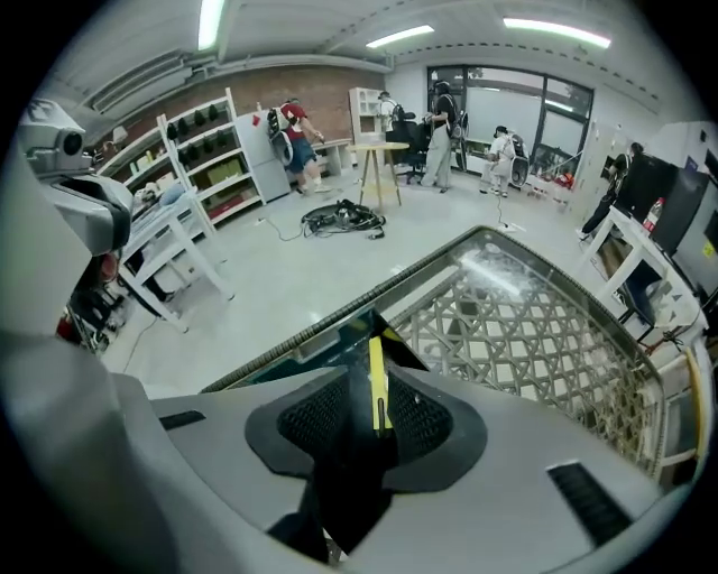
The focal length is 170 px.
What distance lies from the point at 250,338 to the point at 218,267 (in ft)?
3.71

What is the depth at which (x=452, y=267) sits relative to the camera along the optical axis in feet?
0.91

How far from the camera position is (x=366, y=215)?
155.3 centimetres

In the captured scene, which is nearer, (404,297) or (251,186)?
(404,297)

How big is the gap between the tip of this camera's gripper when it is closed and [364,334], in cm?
7.2

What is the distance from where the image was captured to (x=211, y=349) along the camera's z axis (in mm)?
852

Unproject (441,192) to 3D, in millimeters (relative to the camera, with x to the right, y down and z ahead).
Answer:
(1085, -1347, 2134)

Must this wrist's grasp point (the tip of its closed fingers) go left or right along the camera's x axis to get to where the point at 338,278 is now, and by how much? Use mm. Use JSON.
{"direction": "left", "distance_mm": 183}

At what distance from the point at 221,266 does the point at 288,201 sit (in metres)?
1.53

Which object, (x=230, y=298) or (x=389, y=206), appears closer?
(x=230, y=298)

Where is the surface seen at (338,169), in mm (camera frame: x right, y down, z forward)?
(-569, -2430, 3115)

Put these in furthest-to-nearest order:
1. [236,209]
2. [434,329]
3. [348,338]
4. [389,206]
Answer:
[236,209] → [389,206] → [434,329] → [348,338]

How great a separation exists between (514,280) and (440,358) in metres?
0.20

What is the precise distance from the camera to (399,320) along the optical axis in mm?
213

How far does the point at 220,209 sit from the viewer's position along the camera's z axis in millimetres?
2091

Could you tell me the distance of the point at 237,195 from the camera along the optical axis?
224.4 cm

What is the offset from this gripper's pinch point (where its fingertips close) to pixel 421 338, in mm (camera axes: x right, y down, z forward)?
(75, 10, 90)

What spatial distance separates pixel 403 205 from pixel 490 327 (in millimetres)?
1981

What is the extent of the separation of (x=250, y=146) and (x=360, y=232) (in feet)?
7.70

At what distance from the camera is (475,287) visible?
236mm

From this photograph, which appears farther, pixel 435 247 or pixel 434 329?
pixel 435 247

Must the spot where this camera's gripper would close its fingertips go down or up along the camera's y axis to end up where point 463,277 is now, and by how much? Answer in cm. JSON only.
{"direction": "up", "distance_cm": 6.7}

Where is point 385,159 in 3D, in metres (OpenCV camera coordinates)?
(0.449, -2.877, 3.325)

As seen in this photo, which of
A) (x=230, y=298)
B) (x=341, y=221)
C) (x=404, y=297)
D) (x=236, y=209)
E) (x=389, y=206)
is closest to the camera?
(x=404, y=297)

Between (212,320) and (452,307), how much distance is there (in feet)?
4.95

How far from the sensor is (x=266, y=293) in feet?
3.75

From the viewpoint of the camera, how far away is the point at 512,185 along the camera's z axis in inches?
95.19
